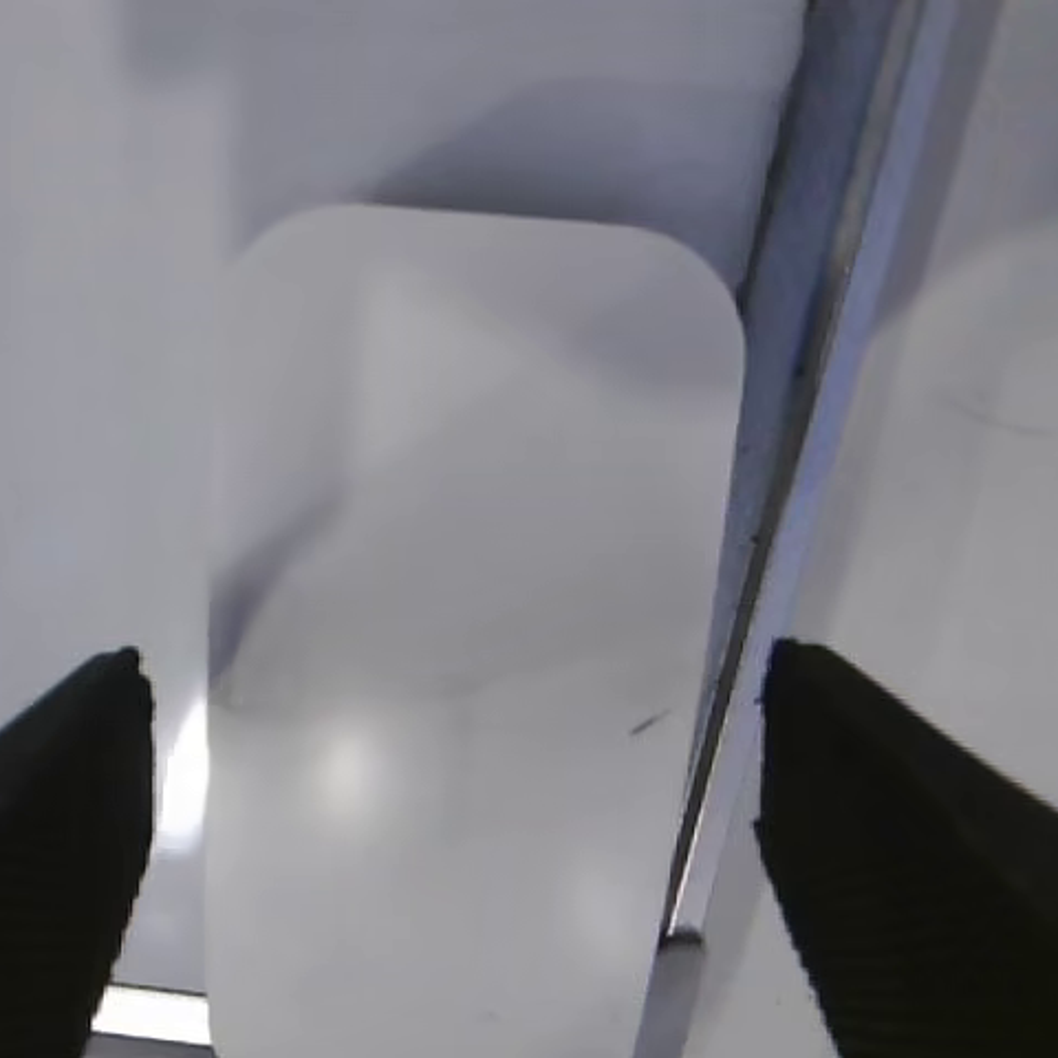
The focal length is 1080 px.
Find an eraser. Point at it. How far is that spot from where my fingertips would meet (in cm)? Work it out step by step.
Where the fingertips would meet: pixel (451, 715), depth ≈ 12.1 cm
Eraser: pixel (468, 664), depth ≈ 14.1 cm
Forward = object depth - fingertip depth = 14.1 - 12.1 = 2.0 cm
Right of the fingertips ≈ 0.2 cm
Down from the fingertips ≈ -0.3 cm
Distance = sqrt(forward^2 + right^2 + down^2) = sqrt(2.0^2 + 0.2^2 + (-0.3)^2) = 2.0 cm
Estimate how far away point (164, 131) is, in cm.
15.0
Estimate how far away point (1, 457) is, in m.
0.166
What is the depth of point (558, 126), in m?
0.149
